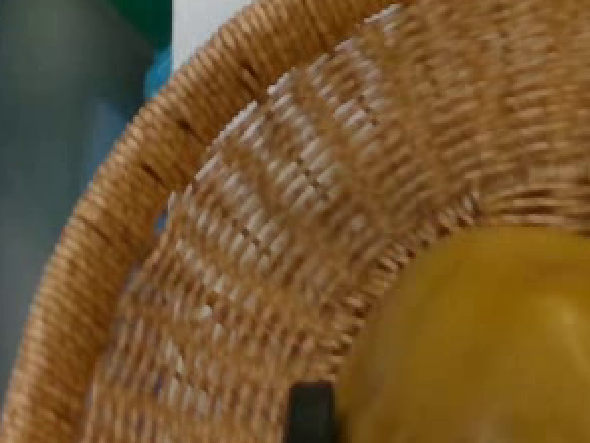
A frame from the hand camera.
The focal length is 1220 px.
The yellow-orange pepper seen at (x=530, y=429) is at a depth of 15 cm.
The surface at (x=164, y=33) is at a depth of 72 cm.
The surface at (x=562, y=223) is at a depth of 33 cm.
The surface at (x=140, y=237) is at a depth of 32 cm.
